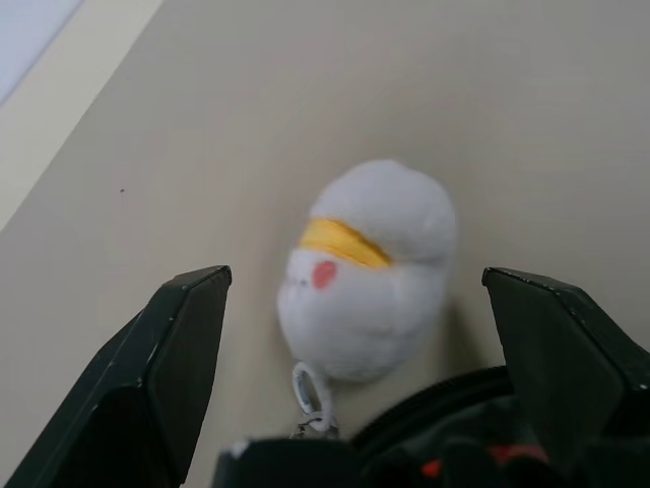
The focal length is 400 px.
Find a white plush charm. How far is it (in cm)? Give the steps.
Position in the image: (362, 294)
Edge pixels: (300, 242), (441, 304)
Size in the image = sqrt((441 - 300)^2 + (304 - 242)^2) = 154 px
Actual size ≈ 4.6 cm
Depth = focal length * actual size / size in the image = 400 * 4.6 / 154 = 11.9 cm
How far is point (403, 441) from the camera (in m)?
0.106
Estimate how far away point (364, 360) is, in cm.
11.5
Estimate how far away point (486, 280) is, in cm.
10.1
